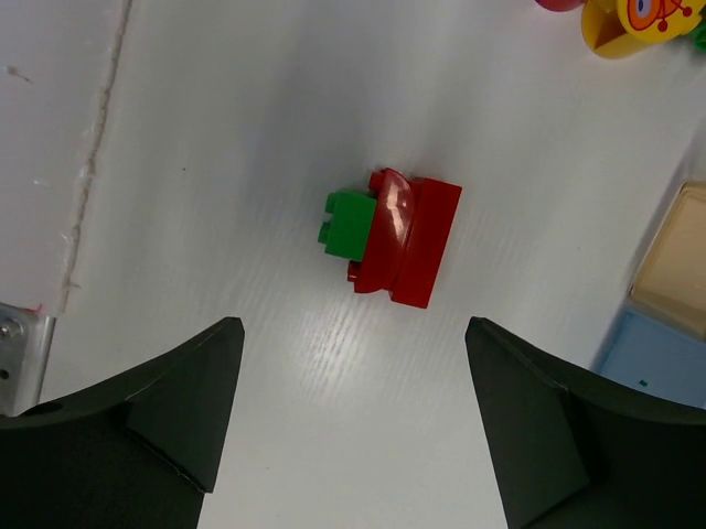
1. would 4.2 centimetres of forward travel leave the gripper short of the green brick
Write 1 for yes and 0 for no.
1
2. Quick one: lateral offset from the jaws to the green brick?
About 0.4 centimetres left, I think.
